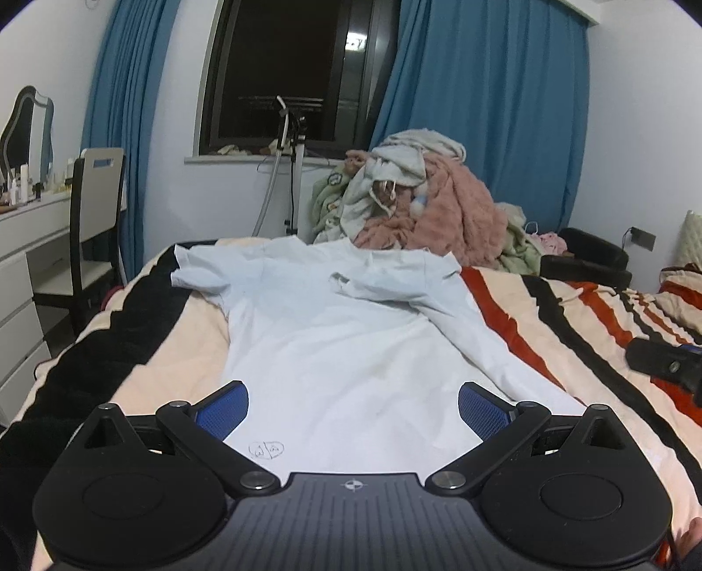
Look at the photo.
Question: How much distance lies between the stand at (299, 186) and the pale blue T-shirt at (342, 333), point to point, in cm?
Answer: About 109.3 cm.

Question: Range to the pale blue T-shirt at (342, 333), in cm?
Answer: About 42.5 cm.

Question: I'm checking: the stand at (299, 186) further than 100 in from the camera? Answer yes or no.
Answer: No.

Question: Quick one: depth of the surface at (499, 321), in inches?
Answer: About 21.3 in.

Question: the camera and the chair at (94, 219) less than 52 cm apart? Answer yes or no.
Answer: No.

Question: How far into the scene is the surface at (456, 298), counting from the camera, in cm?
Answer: About 56.3 cm.

